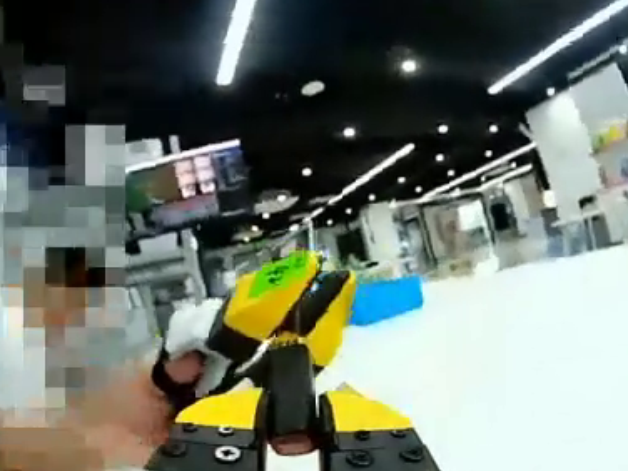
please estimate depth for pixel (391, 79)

~3.808m

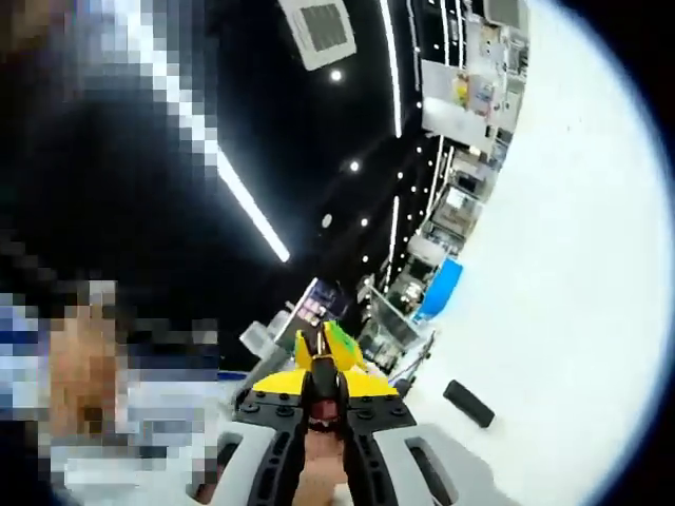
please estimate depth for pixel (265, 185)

~2.589m

